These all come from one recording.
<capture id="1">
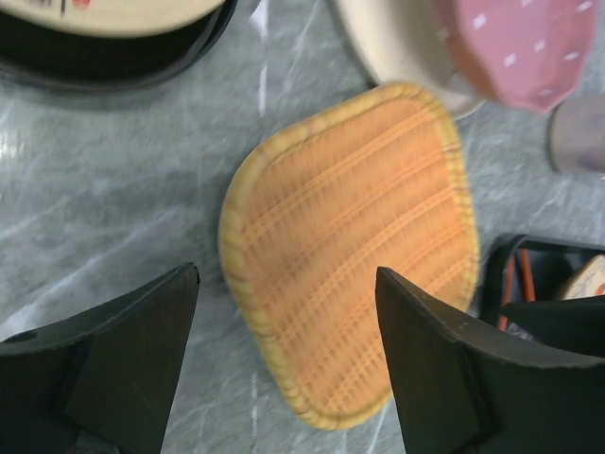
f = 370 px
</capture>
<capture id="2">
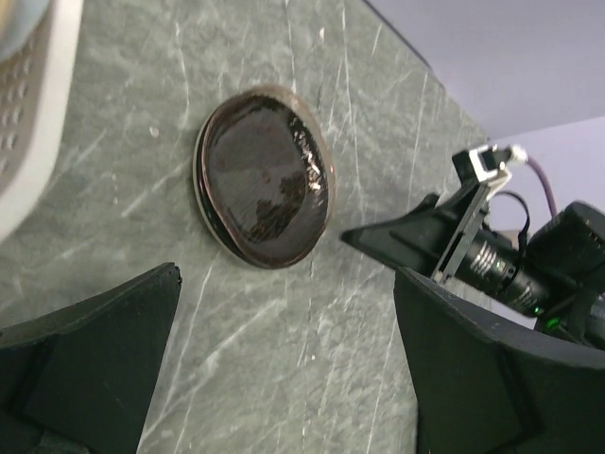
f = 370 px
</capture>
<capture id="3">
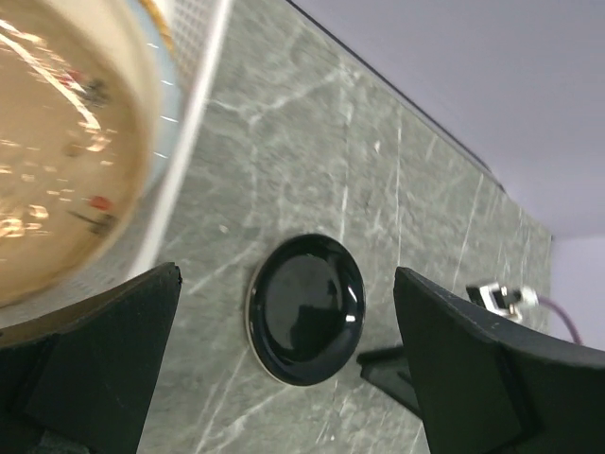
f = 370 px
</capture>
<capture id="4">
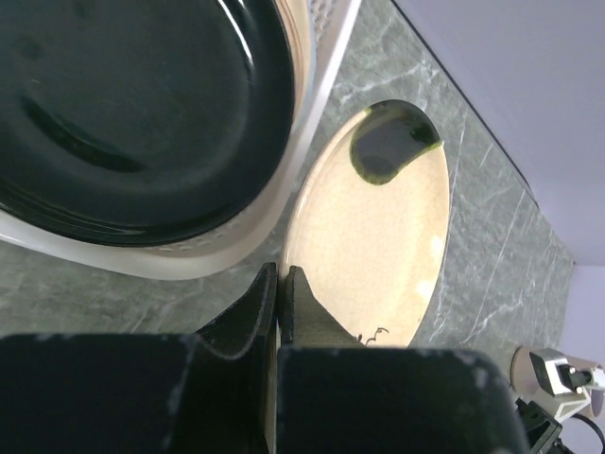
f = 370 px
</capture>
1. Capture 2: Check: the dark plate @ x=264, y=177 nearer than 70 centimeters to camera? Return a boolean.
True
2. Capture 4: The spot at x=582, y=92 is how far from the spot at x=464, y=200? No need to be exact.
Around 19 centimeters
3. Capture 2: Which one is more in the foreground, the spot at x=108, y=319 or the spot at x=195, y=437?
The spot at x=108, y=319
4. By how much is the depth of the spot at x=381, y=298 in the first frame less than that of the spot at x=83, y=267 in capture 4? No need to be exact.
10 centimeters
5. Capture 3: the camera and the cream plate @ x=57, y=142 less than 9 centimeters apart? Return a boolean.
False
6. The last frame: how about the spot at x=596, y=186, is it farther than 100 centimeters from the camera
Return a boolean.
False
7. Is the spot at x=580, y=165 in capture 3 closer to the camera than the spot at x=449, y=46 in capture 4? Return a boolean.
False
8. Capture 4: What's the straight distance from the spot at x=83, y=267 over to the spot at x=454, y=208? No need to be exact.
Around 47 centimeters
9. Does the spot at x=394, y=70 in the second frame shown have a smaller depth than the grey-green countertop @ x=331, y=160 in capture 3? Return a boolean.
False
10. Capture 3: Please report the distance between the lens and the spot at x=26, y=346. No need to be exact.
Around 7 centimeters
